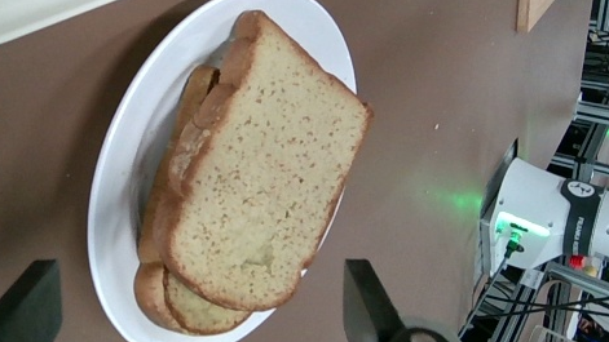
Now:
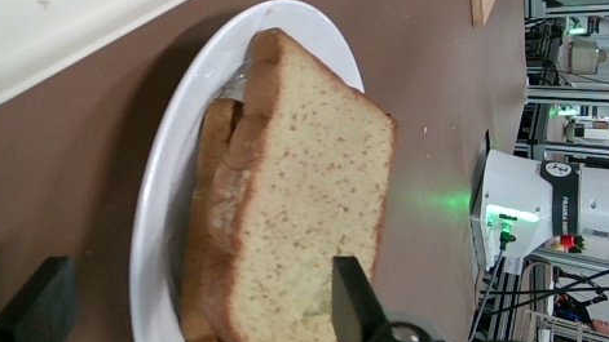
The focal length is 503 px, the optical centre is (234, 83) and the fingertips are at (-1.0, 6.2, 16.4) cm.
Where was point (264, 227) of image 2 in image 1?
[215, 181]
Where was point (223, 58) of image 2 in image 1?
[206, 31]
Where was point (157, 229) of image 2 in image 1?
[123, 166]
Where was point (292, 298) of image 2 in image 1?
[235, 246]
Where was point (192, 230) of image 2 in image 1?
[160, 173]
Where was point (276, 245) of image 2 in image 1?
[224, 198]
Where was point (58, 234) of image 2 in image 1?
[43, 156]
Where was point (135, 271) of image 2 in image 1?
[94, 198]
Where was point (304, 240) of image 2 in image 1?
[253, 199]
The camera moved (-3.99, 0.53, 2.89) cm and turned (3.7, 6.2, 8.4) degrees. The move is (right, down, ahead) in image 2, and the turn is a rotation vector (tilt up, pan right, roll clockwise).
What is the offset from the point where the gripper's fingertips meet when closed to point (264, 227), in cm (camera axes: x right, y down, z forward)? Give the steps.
In image 1: (215, 181)
Lens distortion: small
With the camera's turn undone = (215, 181) rotated by (-3.7, -6.2, -8.4) degrees = (177, 222)
Parallax in x = 177 - 264 = -87 px
Pixels from centre = 177 - 234 = -57 px
Depth = (focal length · move right - pixels from centre · move ahead) / parallax = (503 · (-3.99) - (-57) · 2.89) / (-87) = (-2006.97 - (-164.73)) / (-87) = -1842.24 / (-87) = 21.2 cm
Right of the camera = (x - centre x) · depth / focal length = (264 - 234) · 21.2 / 503 = 1.3 cm
Down from the camera = (y - centre y) · depth / focal length = (227 - 83) · 21.2 / 503 = 6.1 cm
From the fingertips = (right, down, depth) - fingertips = (1.3, 6.1, 21.2) - (-1.0, 6.2, 16.4) = (2.3, -0.1, 4.8) cm
Is that point where the fingertips would close? no
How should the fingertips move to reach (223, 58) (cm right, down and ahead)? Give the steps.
In image 1: (206, 31)
Lens distortion: small
With the camera's turn undone = (206, 31) rotated by (-3.7, -6.2, -8.4) degrees = (146, 72)
Parallax in x = 146 - 223 = -77 px
Pixels from centre = 146 - 234 = -88 px
Depth = (focal length · move right - pixels from centre · move ahead) / parallax = (503 · (-3.99) - (-88) · 2.89) / (-77) = (-2006.97 - (-254.32)) / (-77) = -1752.65 / (-77) = 22.8 cm
Right of the camera = (x - centre x) · depth / focal length = (223 - 234) · 22.8 / 503 = -0.5 cm
Down from the camera = (y - centre y) · depth / focal length = (58 - 83) · 22.8 / 503 = -1.1 cm
From the fingertips = (right, down, depth) - fingertips = (-0.5, -1.1, 22.8) - (-1.0, 6.2, 16.4) = (0.5, -7.3, 6.4) cm
Is that point where the fingertips would close? no
